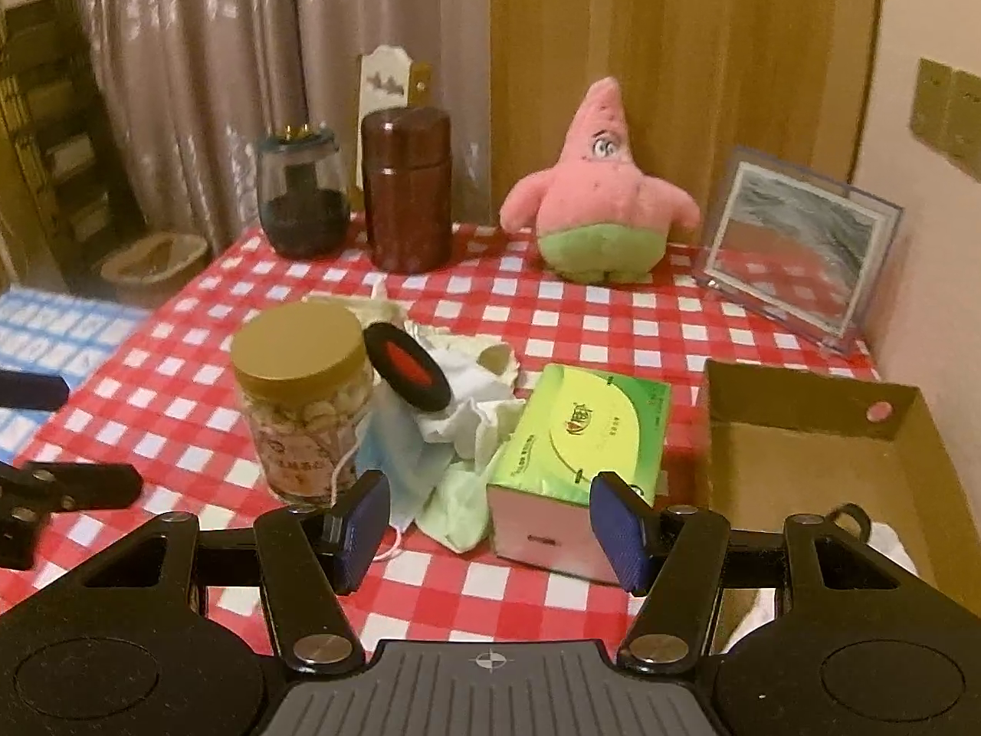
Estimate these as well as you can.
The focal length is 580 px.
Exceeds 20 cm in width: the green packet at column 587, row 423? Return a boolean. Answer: False
